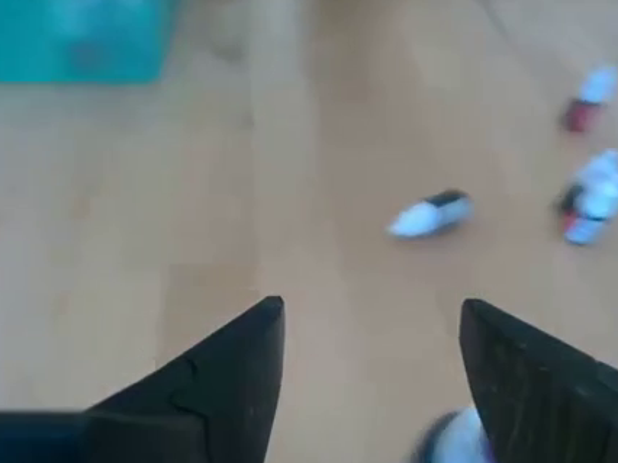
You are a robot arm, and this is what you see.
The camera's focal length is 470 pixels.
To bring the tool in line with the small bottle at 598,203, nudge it right.
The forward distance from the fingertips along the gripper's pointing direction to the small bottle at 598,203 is 6 in.
